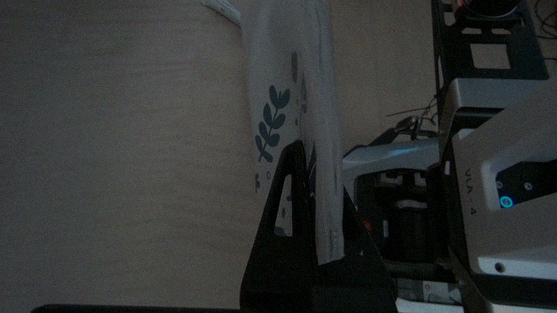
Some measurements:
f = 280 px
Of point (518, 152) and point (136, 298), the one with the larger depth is point (518, 152).
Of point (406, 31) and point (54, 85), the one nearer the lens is point (54, 85).
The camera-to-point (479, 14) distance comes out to 18 inches.
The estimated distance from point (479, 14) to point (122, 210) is 23 inches.
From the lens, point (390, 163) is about 30 inches away.
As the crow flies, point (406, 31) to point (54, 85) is 55 inches.
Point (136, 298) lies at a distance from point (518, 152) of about 16 inches.
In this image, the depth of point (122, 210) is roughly 8 inches.
